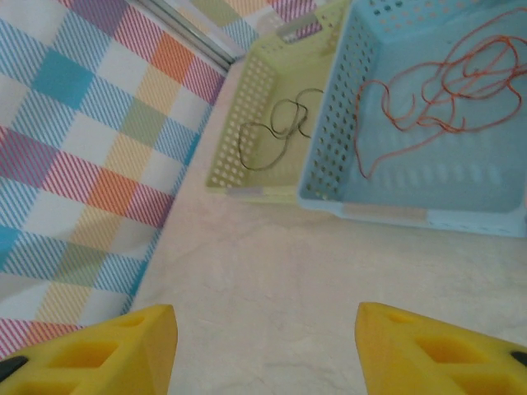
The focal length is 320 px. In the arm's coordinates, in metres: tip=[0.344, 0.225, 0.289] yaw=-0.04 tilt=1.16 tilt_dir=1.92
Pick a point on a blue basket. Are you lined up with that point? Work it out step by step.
Blue basket: pixel (462, 183)
Where the gripper would land if it went straight down: (485, 369)
Offset right in the picture: about 0.035 m (as if seen from straight overhead; perspective puts the point's pixel left of the landing spot)
Offset up in the picture: about 0.165 m
Picture right, in the arm's axes = (cos(yaw), sin(yaw)) = (cos(-0.04), sin(-0.04)) = (0.999, -0.040)
Picture up, in the arm's axes = (-sin(yaw), cos(yaw)) = (0.040, 0.999)
Move = offset right * picture right + offset up * picture up = 0.035 * (0.999, -0.040) + 0.165 * (0.040, 0.999) = (0.042, 0.163) m
Target = tip + move = (0.344, 0.225) + (0.042, 0.163) = (0.386, 0.388) m
Distance to move = sqrt(0.042^2 + 0.163^2) = 0.168 m
Lined up (within 0.02 m)? 0.168 >= 0.02, so no
